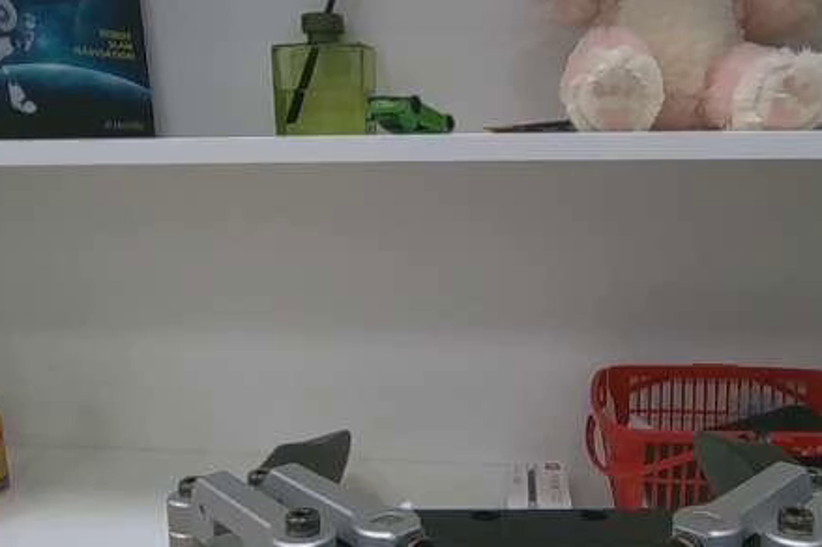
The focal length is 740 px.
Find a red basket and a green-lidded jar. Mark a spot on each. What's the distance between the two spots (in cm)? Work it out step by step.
Red basket: at (652, 411), depth ≈ 74.6 cm
Green-lidded jar: at (339, 68), depth ≈ 69.3 cm
Offset across the image ≈ 45.2 cm
Depth offset = 74.6 − 69.3 = 5.3 cm
Straight-line distance = √(offset across the image² + depth offset²) = √(45.2² + 5.3²) = 45.5 cm
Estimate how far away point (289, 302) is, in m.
0.78
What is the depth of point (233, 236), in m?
0.78
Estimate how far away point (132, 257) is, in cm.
79.6
